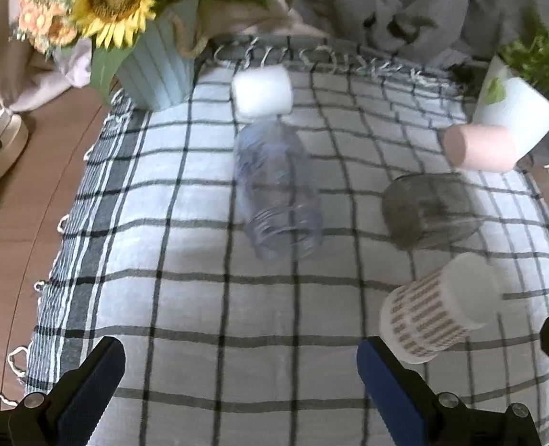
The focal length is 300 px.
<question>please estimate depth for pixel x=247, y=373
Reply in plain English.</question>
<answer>From where the picture was taken, pixel x=247, y=373 is about 20.7 centimeters away.</answer>
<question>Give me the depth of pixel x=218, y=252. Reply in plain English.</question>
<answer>Pixel x=218, y=252 is at a depth of 26.2 centimeters.</answer>
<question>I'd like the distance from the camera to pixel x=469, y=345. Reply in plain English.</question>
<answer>Along the camera's viewing axis, pixel x=469, y=345 is 22.7 centimeters out.</answer>
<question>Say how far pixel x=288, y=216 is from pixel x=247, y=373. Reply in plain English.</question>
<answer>From pixel x=288, y=216 to pixel x=247, y=373 it is 12.6 centimeters.</answer>
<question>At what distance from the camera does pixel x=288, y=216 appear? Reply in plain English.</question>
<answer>Measured from the camera, pixel x=288, y=216 is 21.9 centimeters away.</answer>
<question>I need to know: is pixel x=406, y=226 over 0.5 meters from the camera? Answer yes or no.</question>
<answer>no</answer>
